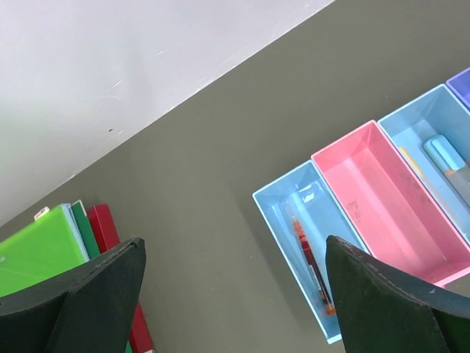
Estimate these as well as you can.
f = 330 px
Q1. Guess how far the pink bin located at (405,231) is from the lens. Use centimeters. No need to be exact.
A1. Depth: 37 centimeters.

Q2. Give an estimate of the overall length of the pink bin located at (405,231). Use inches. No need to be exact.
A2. Around 7 inches, longest side.

